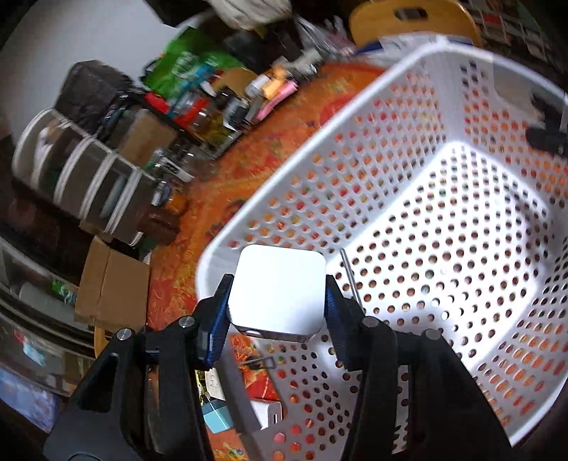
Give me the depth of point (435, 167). 7 inches
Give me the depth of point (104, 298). 15 inches
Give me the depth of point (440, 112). 6 inches
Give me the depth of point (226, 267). 7 inches
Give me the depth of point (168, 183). 22 inches
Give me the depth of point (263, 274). 4 inches
